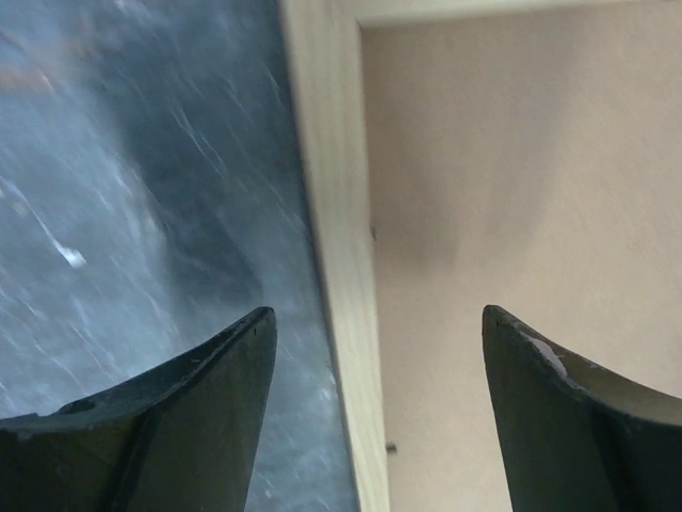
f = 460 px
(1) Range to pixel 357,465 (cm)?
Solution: Close to 21.0cm.
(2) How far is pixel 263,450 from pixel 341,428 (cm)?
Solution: About 3.6cm, straight-line.
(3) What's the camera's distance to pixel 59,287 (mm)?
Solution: Roughly 141mm from the viewpoint.
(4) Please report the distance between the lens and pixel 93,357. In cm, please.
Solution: It's about 15.9cm away.
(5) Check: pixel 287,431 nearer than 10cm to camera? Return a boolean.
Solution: False
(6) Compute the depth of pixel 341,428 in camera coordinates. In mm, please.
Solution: Around 215mm.
